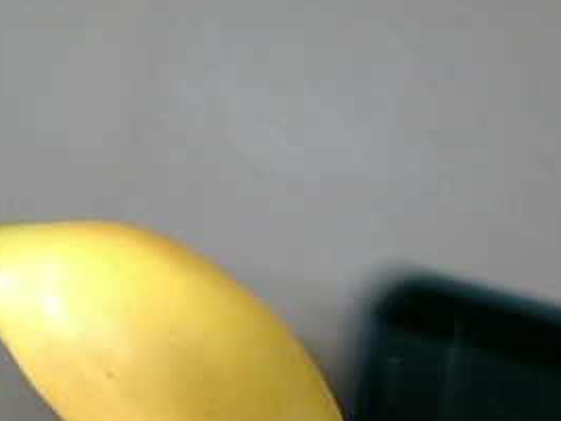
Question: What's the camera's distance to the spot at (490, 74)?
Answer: 29.2 cm

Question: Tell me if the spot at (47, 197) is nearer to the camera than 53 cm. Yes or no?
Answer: Yes

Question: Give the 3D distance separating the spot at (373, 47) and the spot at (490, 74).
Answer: 4.3 cm

